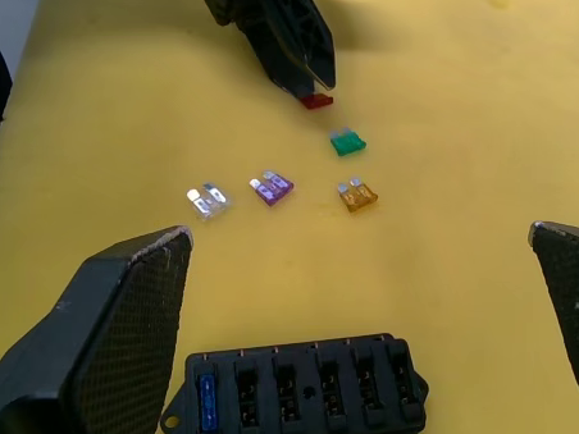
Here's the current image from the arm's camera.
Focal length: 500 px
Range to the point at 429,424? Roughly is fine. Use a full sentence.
The distance from the camera to the point at 429,424 is 21 cm.
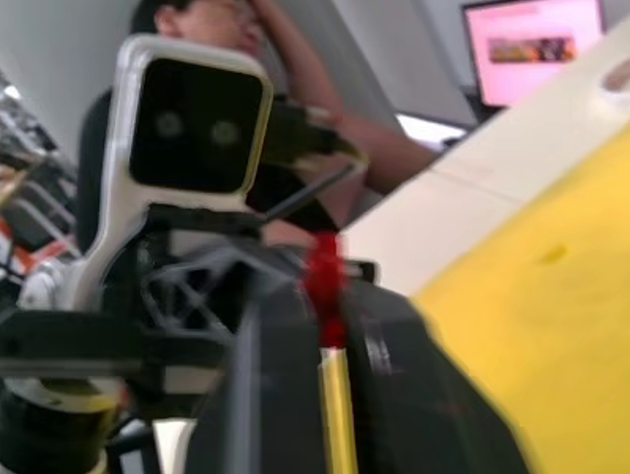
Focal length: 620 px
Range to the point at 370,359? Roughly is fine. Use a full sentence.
The distance from the camera to the point at 370,359 is 7 cm.
